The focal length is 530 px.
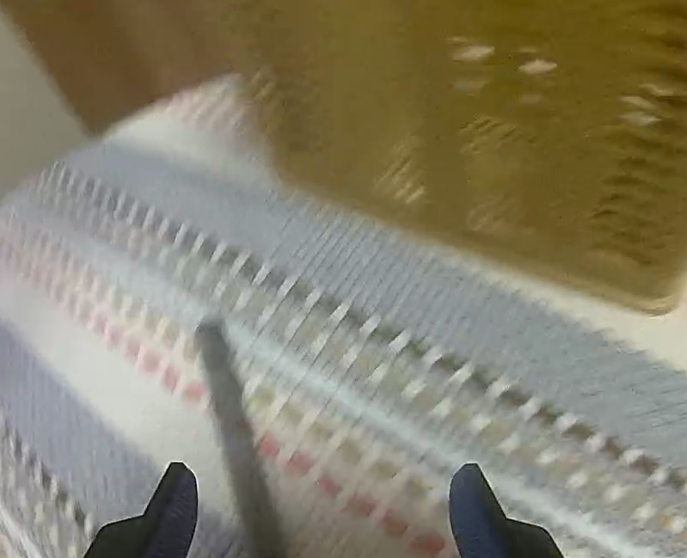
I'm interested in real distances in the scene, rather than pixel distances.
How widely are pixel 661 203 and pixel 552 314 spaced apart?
0.200 ft

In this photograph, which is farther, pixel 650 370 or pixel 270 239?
pixel 270 239

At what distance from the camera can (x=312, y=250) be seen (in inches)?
8.88

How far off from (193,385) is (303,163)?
0.358 feet

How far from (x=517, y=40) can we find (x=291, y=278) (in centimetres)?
13.2

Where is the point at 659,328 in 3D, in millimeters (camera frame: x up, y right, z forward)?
(-15, 121, 176)

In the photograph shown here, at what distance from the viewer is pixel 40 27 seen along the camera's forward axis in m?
0.583

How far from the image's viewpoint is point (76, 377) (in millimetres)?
217

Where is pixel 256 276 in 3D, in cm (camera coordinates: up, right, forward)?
(0.1, -3.7, 22.4)

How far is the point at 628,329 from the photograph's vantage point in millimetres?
179

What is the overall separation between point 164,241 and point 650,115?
8.37 inches

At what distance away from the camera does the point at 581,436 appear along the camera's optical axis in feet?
0.532

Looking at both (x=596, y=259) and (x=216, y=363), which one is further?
(x=216, y=363)

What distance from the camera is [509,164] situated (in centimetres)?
16.9

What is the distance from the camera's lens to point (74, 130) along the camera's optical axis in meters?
0.786

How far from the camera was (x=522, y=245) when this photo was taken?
0.200m

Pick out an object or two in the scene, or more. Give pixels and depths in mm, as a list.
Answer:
- tan basket [502,49]: 131 mm
- striped cloth [502,444]: 167 mm
- grey metal utensil [248,470]: 180 mm

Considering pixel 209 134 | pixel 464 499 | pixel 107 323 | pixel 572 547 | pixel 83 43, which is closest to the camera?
pixel 464 499
